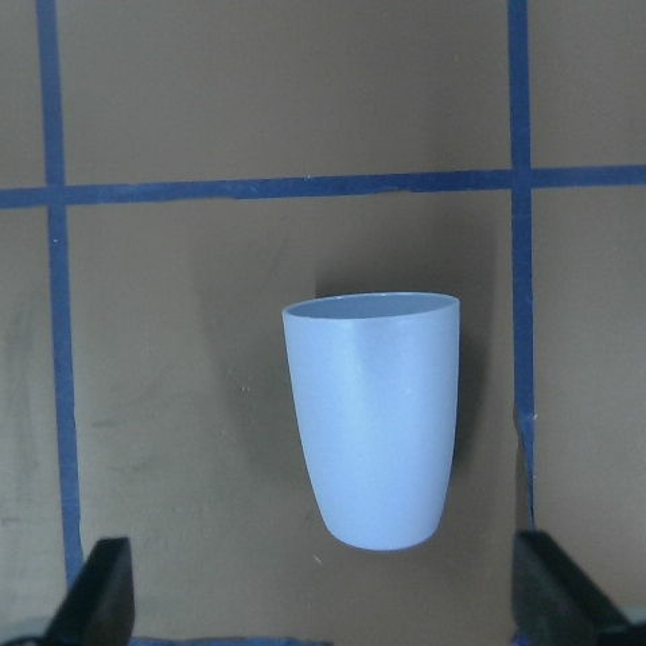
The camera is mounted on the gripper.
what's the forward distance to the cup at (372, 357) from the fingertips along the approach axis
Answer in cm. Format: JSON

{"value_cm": 9.6}

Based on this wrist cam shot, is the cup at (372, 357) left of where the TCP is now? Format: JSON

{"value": false}

